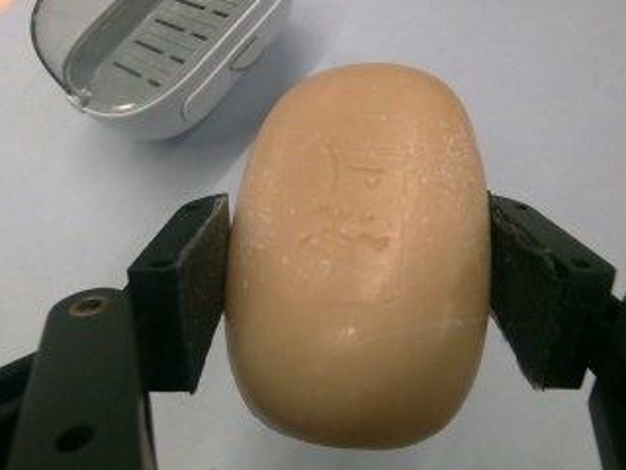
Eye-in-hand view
Question: Depth of the point at (57,112) minus depth of the point at (394,194)?
A: 6.5 in
B: 13.1 in
Answer: A

Question: Work out how far the point at (601,26) is from the camera's viewpoint.
A: 14.8 in
B: 9.2 in
Answer: B

Question: Measure the point at (572,232) to the point at (57,112), straight line.
A: 11.4 in
B: 21.2 in
Answer: A

Question: How long would a straight line from the point at (339,87) to the point at (394,194) be?
A: 4.7 in
B: 1.3 in
C: 2.5 in
D: 0.7 in
Answer: B

Question: Check which of the point at (572,232) and the point at (372,437) is farther from the camera.
A: the point at (572,232)
B: the point at (372,437)
Answer: A

Question: If I'm looking through this camera, how far away is the point at (339,87)?
A: 8.3 in
B: 4.0 in
Answer: B

Question: At what distance from the camera does the point at (511,222) appear?
A: 0.6 in
B: 1.9 in
C: 1.0 in
D: 3.5 in
Answer: D

Question: Estimate how far the point at (372,437) lies from the point at (511,222) in the physical scene.
A: 2.1 in
B: 0.7 in
C: 1.0 in
D: 1.5 in
Answer: A

